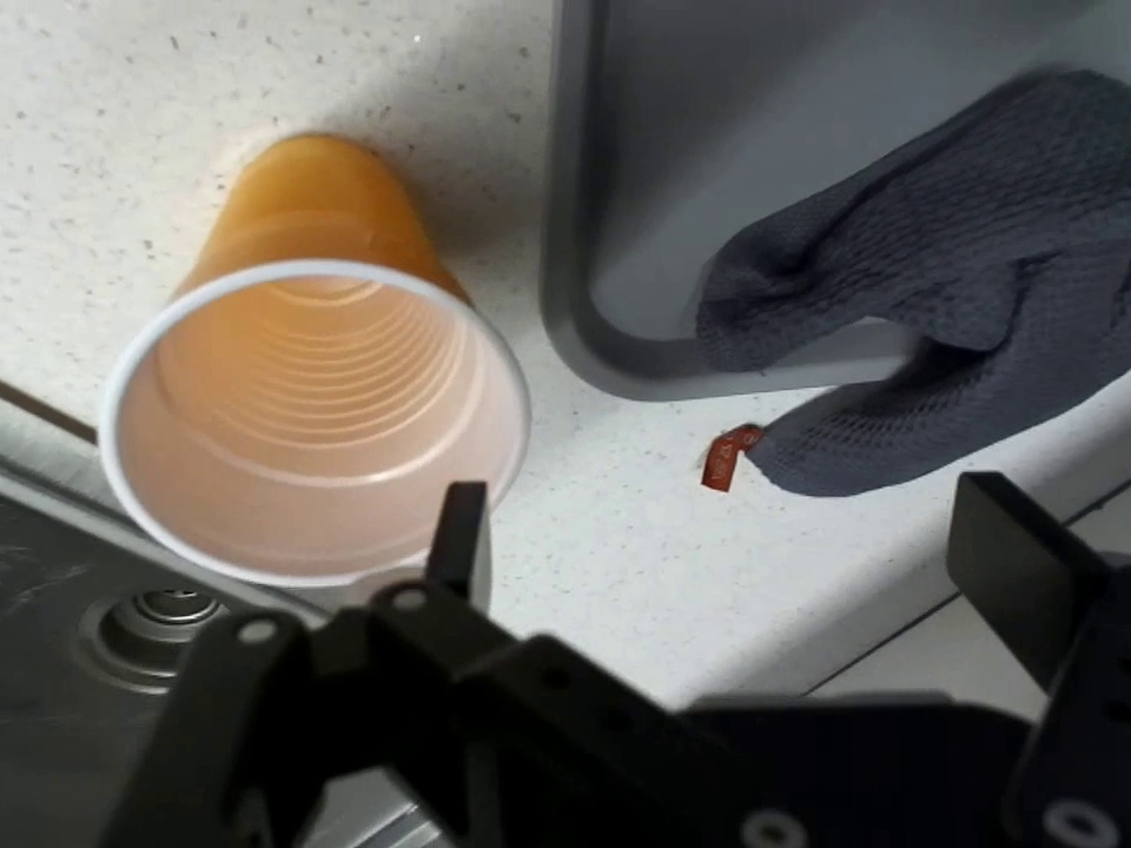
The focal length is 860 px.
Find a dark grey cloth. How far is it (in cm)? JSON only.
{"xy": [987, 247], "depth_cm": 27.2}
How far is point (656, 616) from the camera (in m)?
0.463
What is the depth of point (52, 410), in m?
0.304
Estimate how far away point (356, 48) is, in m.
0.255
